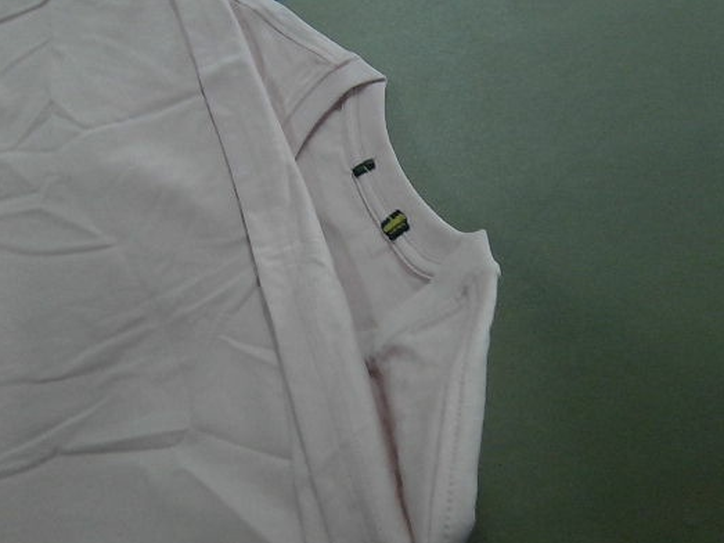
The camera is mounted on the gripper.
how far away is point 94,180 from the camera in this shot 35 cm
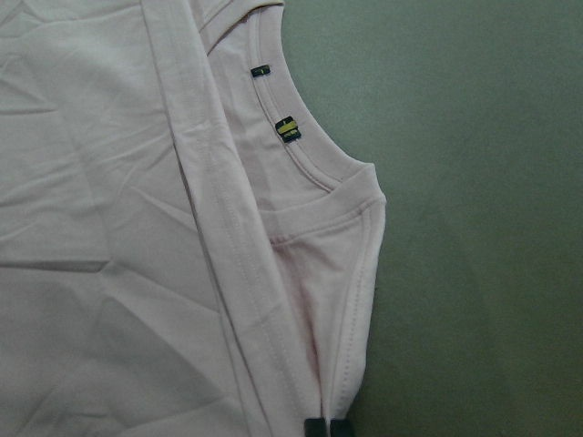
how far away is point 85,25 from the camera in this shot 30 cm
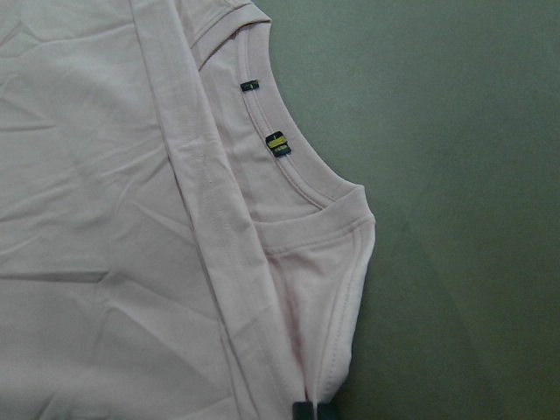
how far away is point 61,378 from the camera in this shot 22 cm
